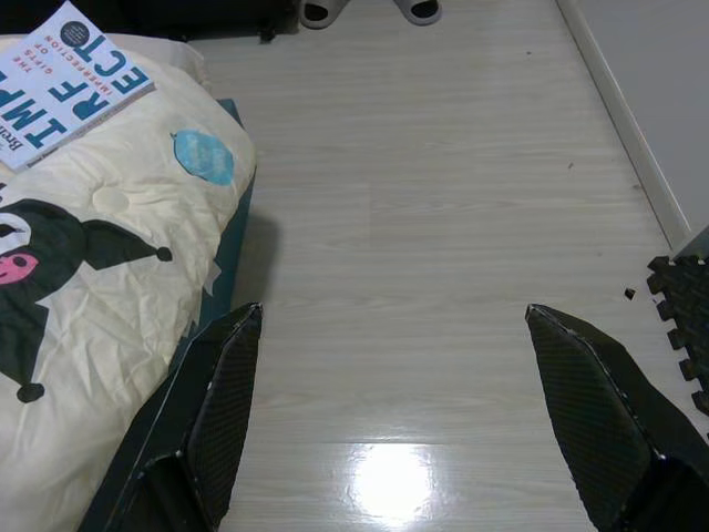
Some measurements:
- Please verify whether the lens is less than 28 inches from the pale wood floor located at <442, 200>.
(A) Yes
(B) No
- (B) No
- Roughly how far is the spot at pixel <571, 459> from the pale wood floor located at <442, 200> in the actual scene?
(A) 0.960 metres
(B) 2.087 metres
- (A) 0.960 metres
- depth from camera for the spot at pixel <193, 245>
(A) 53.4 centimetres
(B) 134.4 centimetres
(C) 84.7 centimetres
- (A) 53.4 centimetres
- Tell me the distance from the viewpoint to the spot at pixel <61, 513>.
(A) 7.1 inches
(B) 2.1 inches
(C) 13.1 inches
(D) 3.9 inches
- (C) 13.1 inches
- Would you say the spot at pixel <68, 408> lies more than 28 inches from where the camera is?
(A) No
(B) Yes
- (A) No
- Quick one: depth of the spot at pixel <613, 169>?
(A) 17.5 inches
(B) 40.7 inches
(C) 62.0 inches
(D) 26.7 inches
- (B) 40.7 inches
